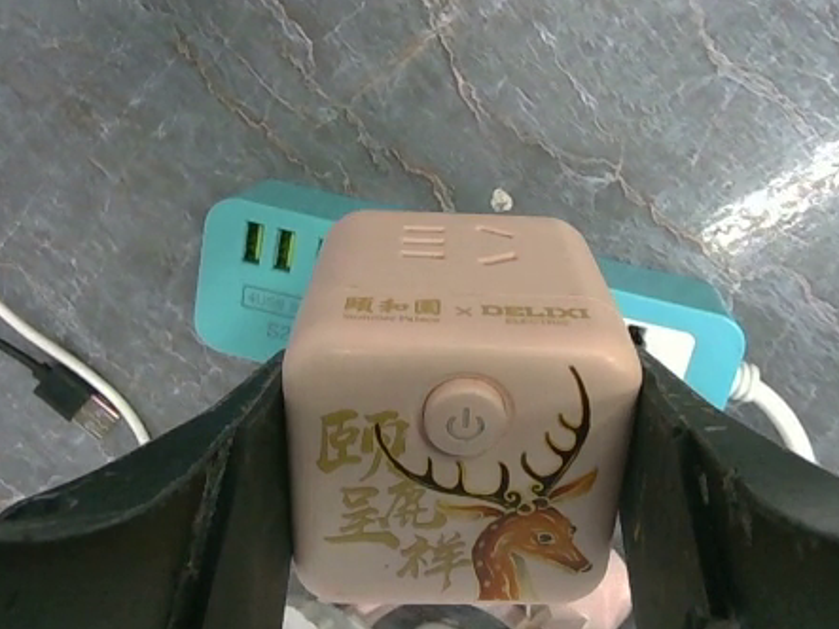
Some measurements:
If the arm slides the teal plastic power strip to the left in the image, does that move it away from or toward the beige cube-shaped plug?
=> away from
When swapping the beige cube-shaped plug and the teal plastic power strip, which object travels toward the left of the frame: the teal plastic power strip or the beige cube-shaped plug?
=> the beige cube-shaped plug
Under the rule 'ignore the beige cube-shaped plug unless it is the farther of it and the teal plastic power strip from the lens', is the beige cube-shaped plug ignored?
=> yes
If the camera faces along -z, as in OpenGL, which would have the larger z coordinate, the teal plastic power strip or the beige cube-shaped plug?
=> the beige cube-shaped plug
